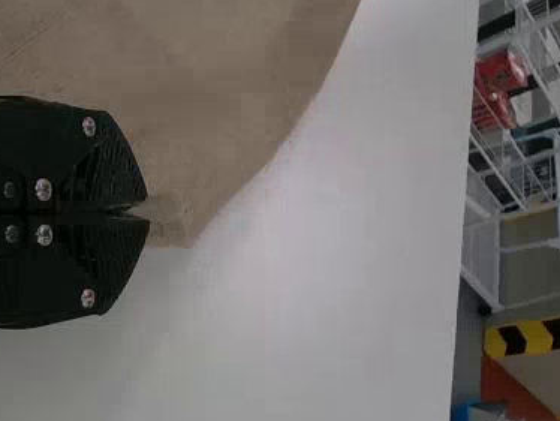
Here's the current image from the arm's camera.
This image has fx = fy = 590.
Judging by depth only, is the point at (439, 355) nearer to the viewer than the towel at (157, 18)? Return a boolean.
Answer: false
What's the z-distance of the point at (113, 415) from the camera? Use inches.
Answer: It's about 10.7 inches away.
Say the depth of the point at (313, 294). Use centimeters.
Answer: It's about 39.3 centimeters away.
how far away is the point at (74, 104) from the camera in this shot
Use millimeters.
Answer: 310 millimeters or so.
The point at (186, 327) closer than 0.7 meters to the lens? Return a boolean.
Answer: true
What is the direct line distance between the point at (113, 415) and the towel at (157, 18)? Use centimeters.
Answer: ~23.0 centimeters
